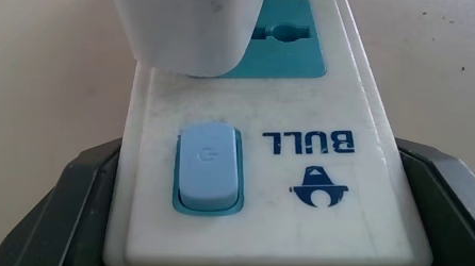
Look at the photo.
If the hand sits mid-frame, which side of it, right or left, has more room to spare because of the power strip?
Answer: left
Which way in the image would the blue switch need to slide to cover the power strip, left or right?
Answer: right
